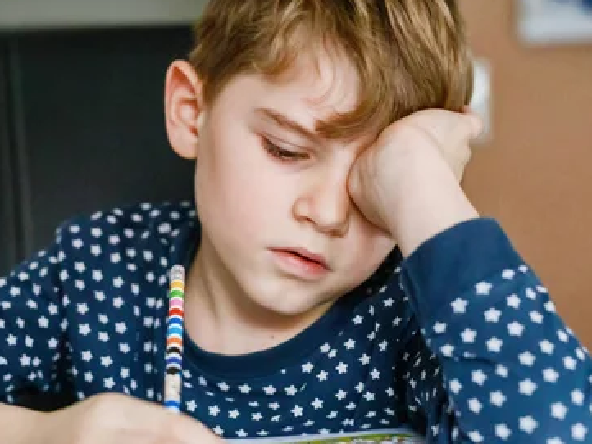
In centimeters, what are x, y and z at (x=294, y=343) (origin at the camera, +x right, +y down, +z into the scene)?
(0, 10, 89)

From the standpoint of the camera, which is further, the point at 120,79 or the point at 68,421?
the point at 120,79

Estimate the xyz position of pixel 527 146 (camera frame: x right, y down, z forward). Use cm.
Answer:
(55, -18, 248)

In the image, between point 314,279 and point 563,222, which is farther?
point 563,222

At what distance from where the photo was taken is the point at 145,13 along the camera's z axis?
12.2ft

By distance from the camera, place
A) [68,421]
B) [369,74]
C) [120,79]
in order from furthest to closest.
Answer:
[120,79]
[369,74]
[68,421]

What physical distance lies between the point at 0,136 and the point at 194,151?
0.33 metres

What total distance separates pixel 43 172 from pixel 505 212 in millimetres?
1537

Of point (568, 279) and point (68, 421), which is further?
point (568, 279)

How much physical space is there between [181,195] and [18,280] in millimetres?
278

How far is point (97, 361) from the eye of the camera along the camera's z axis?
934 mm

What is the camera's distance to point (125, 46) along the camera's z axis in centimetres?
116

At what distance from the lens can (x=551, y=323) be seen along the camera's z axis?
69cm

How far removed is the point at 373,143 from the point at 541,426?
0.83 feet

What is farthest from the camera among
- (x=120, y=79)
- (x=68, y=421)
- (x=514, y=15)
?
(x=514, y=15)

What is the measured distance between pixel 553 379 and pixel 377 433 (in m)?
0.18

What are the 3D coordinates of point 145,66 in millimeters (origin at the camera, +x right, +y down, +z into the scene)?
(-170, -175, 1159)

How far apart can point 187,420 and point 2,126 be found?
66cm

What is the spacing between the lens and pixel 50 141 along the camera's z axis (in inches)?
45.5

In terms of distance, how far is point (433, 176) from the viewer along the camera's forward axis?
747 millimetres

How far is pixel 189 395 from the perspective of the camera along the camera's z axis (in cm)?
89

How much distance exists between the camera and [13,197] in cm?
114

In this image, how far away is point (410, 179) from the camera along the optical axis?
74 centimetres
